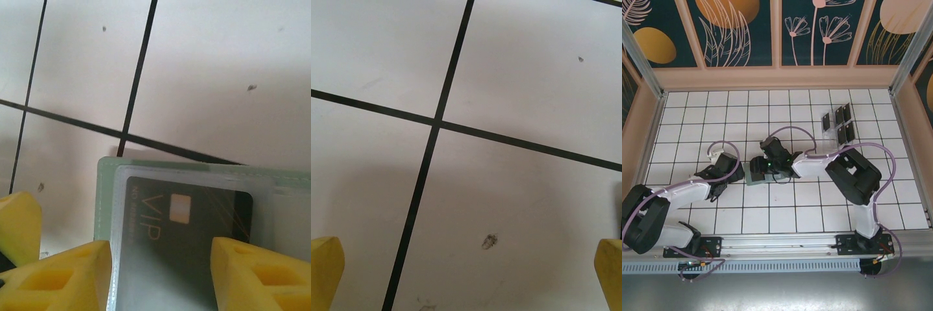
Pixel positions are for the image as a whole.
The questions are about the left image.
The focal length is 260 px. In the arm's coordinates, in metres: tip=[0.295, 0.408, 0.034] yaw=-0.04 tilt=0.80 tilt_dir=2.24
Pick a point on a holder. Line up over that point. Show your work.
Holder: pixel (104, 195)
Where the gripper would land: (175, 246)
Gap right in the picture ≈ -0.043 m
Gap up in the picture ≈ 0.020 m
Picture right, in the arm's axes = (cos(yaw), sin(yaw)) = (cos(-0.04), sin(-0.04)) = (0.999, -0.040)
Picture up, in the arm's axes = (-sin(yaw), cos(yaw)) = (0.040, 0.999)
Move = gap right * picture right + gap up * picture up = -0.043 * (0.999, -0.040) + 0.020 * (0.040, 0.999) = (-0.042, 0.022) m
Target = tip + move = (0.295, 0.408) + (-0.042, 0.022) = (0.253, 0.430) m
Length of the move = sqrt((-0.042)^2 + 0.022^2) = 0.047 m
Lined up already (within 0.02 m)? 0.047 >= 0.02, so no
